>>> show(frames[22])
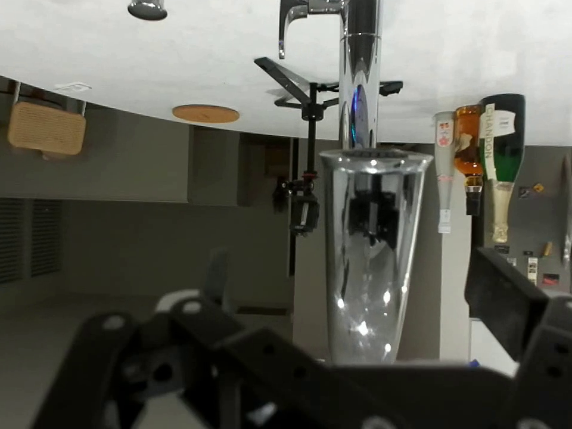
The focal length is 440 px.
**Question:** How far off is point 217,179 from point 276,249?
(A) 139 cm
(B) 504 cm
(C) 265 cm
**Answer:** (A) 139 cm

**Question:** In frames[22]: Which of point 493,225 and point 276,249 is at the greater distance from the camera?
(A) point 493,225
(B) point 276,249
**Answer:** (B) point 276,249

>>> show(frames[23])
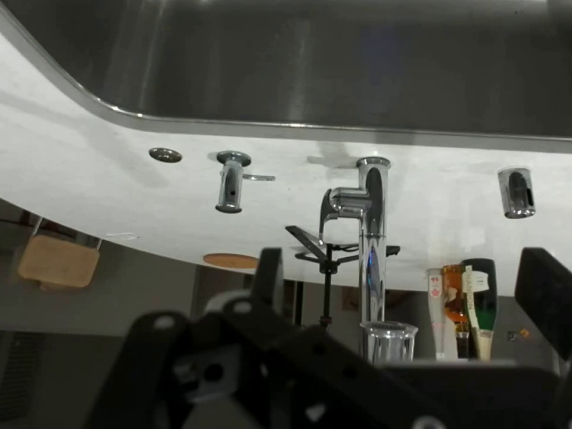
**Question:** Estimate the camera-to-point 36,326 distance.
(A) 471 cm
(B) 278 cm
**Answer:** (A) 471 cm

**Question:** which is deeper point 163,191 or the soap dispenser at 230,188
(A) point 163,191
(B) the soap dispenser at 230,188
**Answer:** (A) point 163,191

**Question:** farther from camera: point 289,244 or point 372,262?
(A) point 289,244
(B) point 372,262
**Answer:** (A) point 289,244

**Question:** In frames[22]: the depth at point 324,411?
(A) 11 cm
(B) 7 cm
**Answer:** (B) 7 cm

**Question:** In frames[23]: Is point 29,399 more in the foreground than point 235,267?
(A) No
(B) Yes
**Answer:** (A) No

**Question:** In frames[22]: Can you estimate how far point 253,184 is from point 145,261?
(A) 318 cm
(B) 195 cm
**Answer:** (B) 195 cm

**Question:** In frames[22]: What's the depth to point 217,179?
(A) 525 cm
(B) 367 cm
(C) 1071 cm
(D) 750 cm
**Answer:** (A) 525 cm

